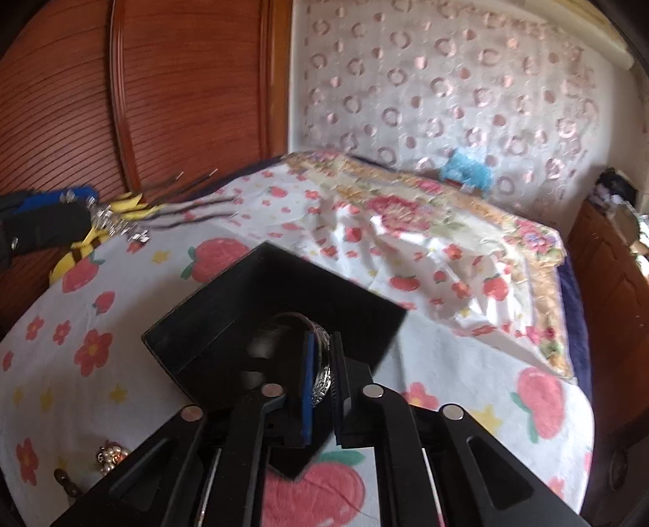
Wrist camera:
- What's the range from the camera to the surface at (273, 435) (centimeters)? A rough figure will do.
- 6 centimeters
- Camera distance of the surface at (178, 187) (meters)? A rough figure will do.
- 0.84 meters
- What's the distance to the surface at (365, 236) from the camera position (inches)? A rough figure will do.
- 31 inches
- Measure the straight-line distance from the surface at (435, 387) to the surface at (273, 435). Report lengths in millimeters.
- 159 millimeters
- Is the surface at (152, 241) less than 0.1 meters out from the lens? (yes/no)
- no
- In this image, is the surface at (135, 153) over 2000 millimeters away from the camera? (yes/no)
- no
